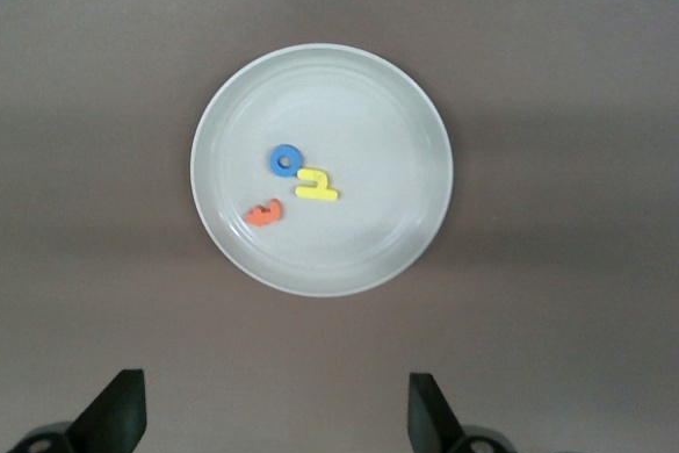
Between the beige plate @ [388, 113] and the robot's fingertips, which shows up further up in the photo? The beige plate @ [388, 113]
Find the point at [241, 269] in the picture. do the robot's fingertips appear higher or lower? Lower
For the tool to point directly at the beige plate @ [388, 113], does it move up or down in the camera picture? Up
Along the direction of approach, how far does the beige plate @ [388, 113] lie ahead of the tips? 185 millimeters
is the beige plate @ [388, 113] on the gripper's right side Yes
